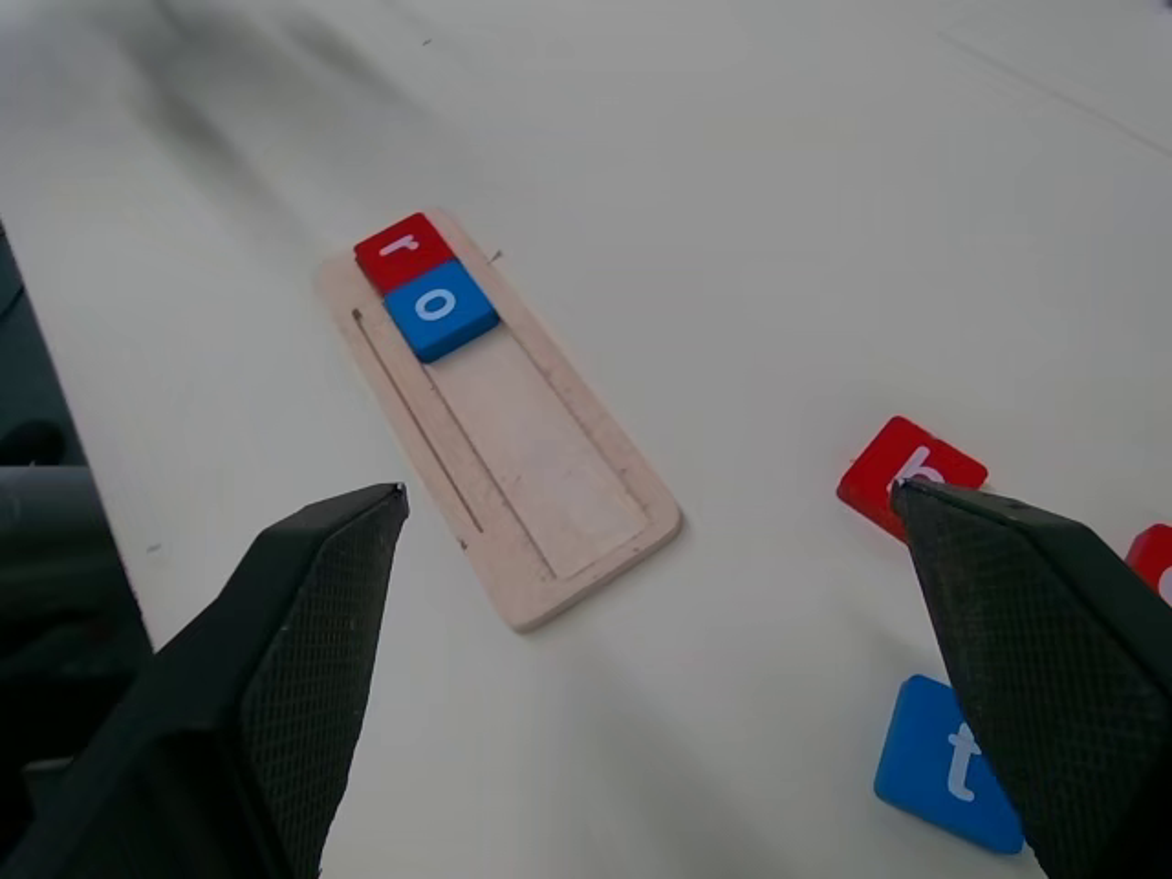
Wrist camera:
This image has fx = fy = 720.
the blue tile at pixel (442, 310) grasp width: 31 mm
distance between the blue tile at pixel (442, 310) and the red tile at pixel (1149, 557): 219 mm
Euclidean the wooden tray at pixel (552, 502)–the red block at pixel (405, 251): 117 mm
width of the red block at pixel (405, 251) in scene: 31 mm
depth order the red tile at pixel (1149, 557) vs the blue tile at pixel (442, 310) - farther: The blue tile
